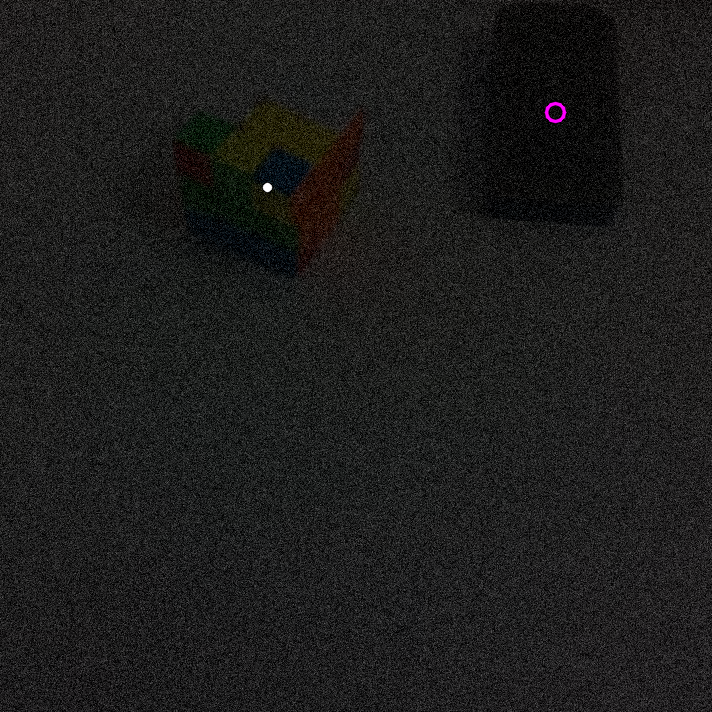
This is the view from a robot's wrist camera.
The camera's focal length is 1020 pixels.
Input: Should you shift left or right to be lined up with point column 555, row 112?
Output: Right
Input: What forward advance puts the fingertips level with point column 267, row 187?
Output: 162 mm
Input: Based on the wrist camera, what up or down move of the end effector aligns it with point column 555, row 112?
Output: Up: 10 mm
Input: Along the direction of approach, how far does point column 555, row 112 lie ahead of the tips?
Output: 218 mm
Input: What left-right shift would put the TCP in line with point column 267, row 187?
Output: Left: 7 mm
